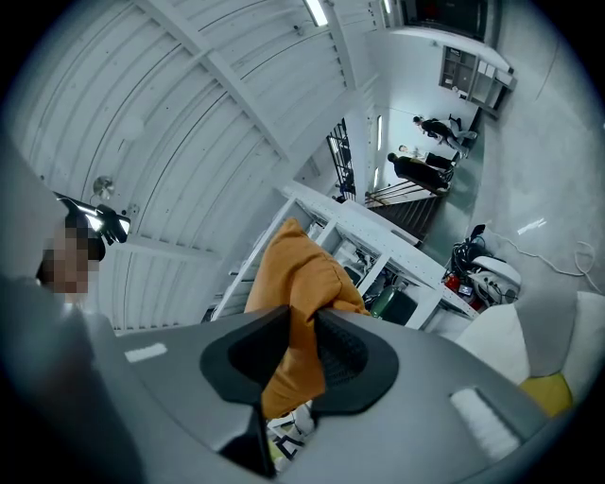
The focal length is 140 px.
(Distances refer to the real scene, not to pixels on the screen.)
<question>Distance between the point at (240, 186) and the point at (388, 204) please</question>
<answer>Measured point to point, the point at (240, 186) and the point at (388, 204) are 5.04 meters apart.</answer>
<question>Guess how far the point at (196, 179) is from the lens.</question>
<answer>By my estimate, the point at (196, 179) is 1.35 meters from the camera.</answer>
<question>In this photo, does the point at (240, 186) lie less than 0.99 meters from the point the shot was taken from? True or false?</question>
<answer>false</answer>
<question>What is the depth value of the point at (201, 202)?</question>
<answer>The point at (201, 202) is at a depth of 1.55 meters.</answer>
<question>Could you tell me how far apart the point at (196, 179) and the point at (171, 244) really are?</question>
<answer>A string stretched from the point at (196, 179) to the point at (171, 244) would measure 0.90 meters.</answer>
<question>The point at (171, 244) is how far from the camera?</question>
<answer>Seen from the camera, the point at (171, 244) lies at a depth of 1.45 meters.</answer>
